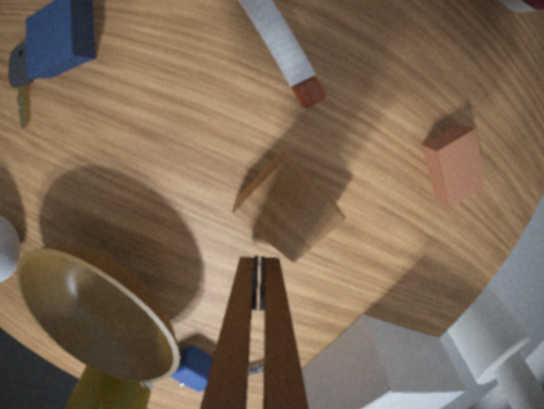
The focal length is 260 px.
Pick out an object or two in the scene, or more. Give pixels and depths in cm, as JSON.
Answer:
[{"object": "pen", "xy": [273, 33], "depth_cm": 7.4}, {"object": "key", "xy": [20, 82], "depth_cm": 7.5}, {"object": "bowl", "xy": [98, 313], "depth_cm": 13.2}, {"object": "charger", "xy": [193, 368], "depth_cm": 13.3}, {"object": "block", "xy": [287, 208], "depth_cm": 9.5}, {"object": "box", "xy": [377, 383], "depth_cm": 10.0}]

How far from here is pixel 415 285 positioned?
0.441 feet

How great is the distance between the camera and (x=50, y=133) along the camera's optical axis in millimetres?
91

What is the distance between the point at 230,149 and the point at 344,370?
134 mm

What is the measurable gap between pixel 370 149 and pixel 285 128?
0.037m

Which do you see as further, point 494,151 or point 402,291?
point 402,291

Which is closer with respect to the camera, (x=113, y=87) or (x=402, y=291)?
(x=113, y=87)

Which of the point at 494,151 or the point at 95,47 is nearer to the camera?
the point at 95,47

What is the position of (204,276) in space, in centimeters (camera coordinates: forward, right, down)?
(12.5, -3.4, 3.7)

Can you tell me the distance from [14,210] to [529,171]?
12.94 inches

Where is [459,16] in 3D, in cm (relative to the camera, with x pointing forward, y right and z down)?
(7.6, 9.0, -8.7)

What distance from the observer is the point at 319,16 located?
80 millimetres

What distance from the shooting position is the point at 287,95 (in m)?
0.093

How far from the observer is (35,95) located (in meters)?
0.082

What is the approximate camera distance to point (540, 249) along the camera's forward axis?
1.049 m

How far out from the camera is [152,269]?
0.122m

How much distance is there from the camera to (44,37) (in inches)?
2.31

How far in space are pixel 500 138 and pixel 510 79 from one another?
3.4 cm
